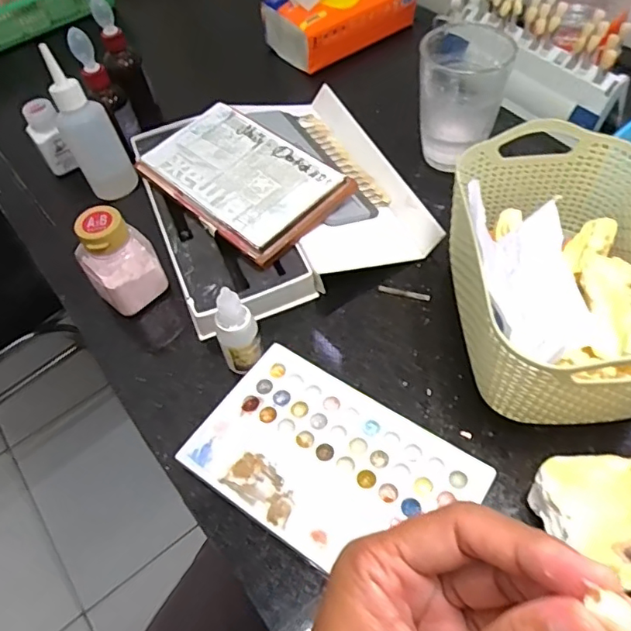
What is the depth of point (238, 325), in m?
0.310
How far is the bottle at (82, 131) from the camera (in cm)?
52.1
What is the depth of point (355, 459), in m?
0.299
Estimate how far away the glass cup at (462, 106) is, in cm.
42.0
